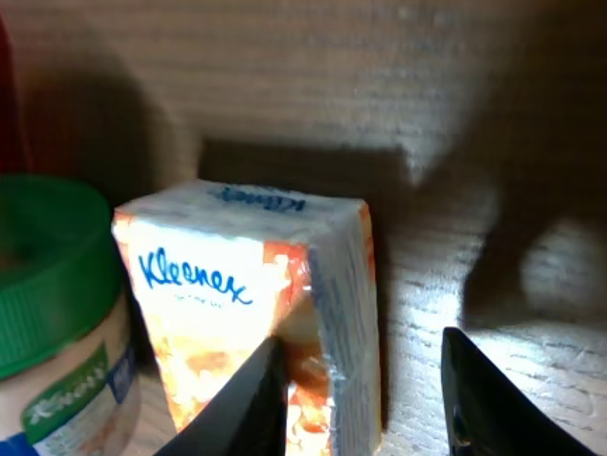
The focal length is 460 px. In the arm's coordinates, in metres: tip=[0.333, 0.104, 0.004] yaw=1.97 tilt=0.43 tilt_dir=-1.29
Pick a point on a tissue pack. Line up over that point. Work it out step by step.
Tissue pack: at (252, 285)
Where the gripper would land: (361, 358)
Error right in the image ≈ -0.019 m
Error up in the image ≈ 0.019 m
Image right, in the arm's axes = (cos(yaw), sin(yaw)) = (cos(1.97), sin(1.97)) = (-0.389, 0.921)
Image up, in the arm's axes = (-sin(yaw), cos(yaw)) = (-0.921, -0.389)
Move = error right * image right + error up * image up = -0.019 * (-0.389, 0.921) + 0.019 * (-0.921, -0.389) = (-0.010, -0.025) m
Goal = tip + move = (0.333, 0.104) + (-0.010, -0.025) = (0.323, 0.079) m
Distance to move = sqrt((-0.010)^2 + (-0.025)^2) = 0.027 m
Lined up already (within 0.02 m)? 0.027 >= 0.02, so no
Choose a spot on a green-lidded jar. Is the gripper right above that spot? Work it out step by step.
Green-lidded jar: at (4, 270)
Where the gripper would land: (361, 358)
Error right in the image ≈ -0.077 m
Error up in the image ≈ 0.015 m
Image right, in the arm's axes = (cos(yaw), sin(yaw)) = (cos(1.97), sin(1.97)) = (-0.389, 0.921)
Image up, in the arm's axes = (-sin(yaw), cos(yaw)) = (-0.921, -0.389)
Move = error right * image right + error up * image up = -0.077 * (-0.389, 0.921) + 0.015 * (-0.921, -0.389) = (0.016, -0.077) m
Goal = tip + move = (0.333, 0.104) + (0.016, -0.077) = (0.349, 0.027) m
Distance to move = sqrt(0.016^2 + (-0.077)^2) = 0.079 m
Lined up (within 0.02 m)? 0.079 >= 0.02, so no
